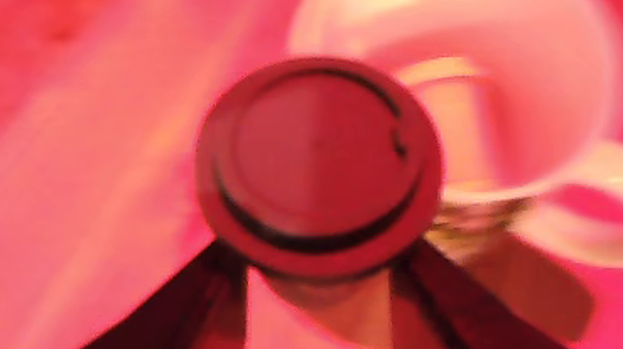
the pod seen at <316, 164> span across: 0.032 m
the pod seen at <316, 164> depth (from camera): 0.096 m
